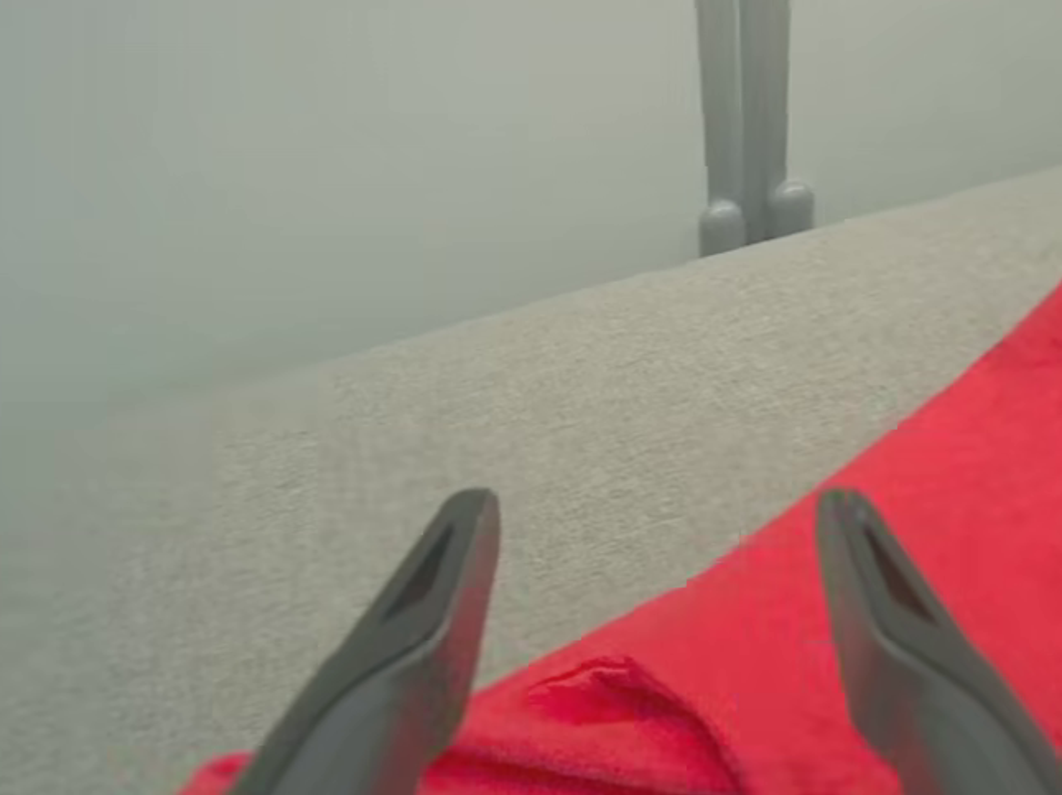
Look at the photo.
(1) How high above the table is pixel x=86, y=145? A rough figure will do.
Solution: Its height is 3 cm.
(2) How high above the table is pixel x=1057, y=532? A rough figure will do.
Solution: It's 4 cm up.
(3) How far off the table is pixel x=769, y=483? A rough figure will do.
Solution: Its height is 0 cm.
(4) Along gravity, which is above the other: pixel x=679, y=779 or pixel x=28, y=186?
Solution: It's pixel x=679, y=779.
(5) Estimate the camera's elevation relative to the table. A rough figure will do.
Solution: The camera is at 21 cm.
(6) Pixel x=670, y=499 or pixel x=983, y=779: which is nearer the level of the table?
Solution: Pixel x=670, y=499 is lower.
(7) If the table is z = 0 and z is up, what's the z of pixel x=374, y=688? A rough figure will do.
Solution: Its height is 14 cm.
